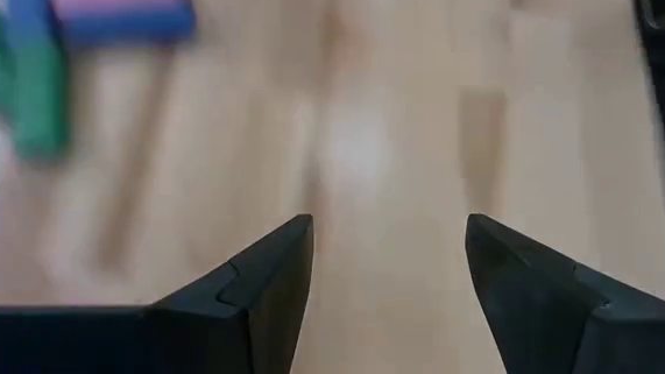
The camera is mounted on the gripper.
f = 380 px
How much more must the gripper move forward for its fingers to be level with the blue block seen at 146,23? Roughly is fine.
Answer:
0.15 meters
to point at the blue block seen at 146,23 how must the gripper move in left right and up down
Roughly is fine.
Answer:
Left 0.14 meters, up 0.06 meters
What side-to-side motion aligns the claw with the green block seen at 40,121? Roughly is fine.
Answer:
Left 0.19 meters
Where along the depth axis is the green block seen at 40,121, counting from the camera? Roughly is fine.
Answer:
0.21 meters
